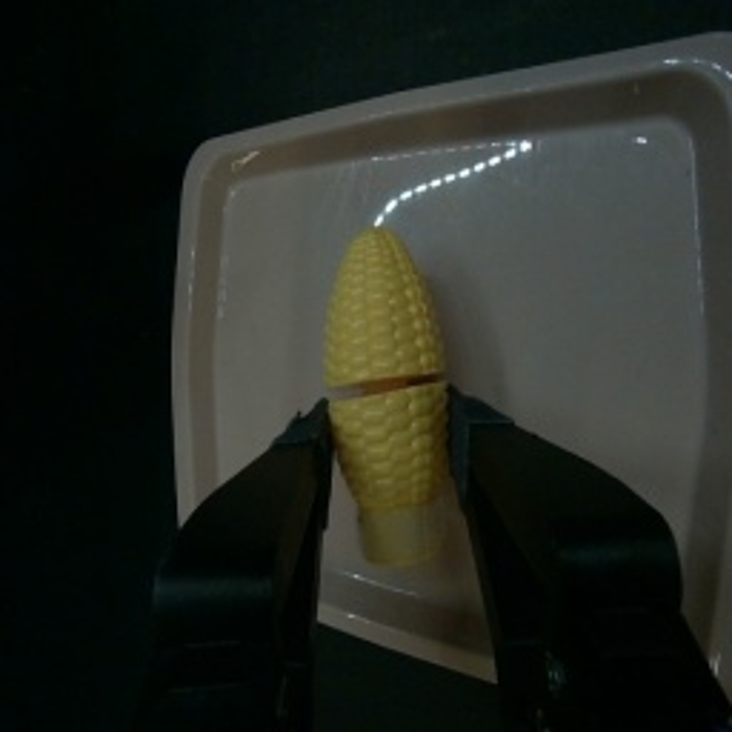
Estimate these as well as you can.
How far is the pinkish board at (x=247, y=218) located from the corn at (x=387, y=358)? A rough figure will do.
Approx. 0.10 m.
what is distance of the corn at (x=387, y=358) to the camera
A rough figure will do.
Approx. 0.12 m.
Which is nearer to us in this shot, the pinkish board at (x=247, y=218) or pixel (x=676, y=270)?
Pixel (x=676, y=270).
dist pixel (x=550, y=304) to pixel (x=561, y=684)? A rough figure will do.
Approx. 0.09 m.
